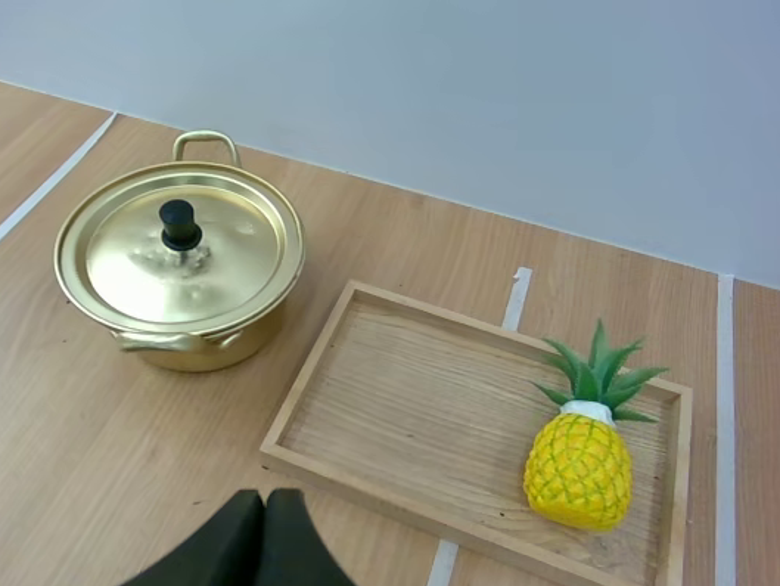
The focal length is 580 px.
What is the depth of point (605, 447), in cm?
32.8
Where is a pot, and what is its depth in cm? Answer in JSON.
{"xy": [183, 254], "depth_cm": 39.3}
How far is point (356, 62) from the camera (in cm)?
47.0
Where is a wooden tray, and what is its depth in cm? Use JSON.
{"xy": [412, 414], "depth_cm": 40.5}
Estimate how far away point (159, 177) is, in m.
0.438
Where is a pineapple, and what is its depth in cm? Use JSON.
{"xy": [580, 480], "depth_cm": 32.0}
